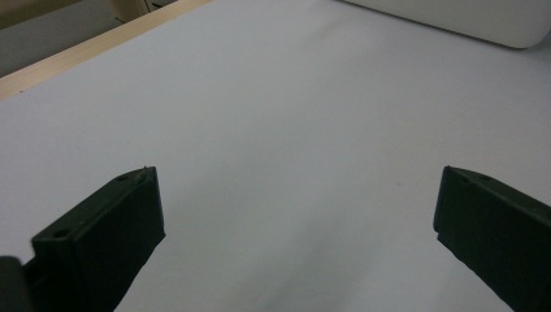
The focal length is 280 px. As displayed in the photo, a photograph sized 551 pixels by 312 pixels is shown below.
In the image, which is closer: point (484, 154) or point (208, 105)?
point (484, 154)

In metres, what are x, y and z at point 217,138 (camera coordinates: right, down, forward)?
(-0.049, -0.015, 0.240)

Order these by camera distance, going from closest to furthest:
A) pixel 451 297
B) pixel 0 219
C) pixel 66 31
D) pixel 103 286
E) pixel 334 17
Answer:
pixel 103 286
pixel 451 297
pixel 0 219
pixel 334 17
pixel 66 31

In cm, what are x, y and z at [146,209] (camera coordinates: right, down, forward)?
(-3.6, 1.5, 7.9)

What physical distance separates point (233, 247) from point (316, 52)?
23.4 cm

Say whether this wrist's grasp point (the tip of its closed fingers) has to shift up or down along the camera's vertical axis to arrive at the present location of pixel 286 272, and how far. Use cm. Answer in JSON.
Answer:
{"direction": "down", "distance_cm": 6.2}

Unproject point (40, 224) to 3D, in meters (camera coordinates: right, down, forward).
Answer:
(-0.163, 0.047, 0.194)

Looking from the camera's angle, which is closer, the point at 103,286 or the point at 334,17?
the point at 103,286

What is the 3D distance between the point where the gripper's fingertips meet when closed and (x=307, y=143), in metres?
0.122

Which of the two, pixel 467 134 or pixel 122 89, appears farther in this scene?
pixel 122 89

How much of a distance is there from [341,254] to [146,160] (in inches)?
6.50

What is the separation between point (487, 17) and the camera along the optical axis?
0.924ft

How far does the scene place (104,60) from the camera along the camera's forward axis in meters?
0.326

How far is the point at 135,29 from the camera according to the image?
40.6 cm

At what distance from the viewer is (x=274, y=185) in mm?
208

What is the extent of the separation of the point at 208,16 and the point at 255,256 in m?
0.342

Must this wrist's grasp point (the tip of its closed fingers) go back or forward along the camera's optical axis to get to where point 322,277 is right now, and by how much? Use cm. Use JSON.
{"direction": "forward", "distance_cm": 5.2}

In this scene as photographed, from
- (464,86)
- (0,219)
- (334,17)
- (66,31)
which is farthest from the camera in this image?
(66,31)

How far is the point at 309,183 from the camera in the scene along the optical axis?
20.8 centimetres

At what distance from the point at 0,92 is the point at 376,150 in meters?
0.403

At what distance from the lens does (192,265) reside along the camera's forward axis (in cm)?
17.3

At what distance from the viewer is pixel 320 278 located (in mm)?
166

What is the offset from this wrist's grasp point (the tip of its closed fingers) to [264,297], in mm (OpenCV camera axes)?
(-16, 73, 47)

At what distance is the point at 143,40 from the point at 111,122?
149 mm

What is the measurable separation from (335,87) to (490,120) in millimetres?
135

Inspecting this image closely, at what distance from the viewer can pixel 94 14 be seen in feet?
6.174

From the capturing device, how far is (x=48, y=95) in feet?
0.940
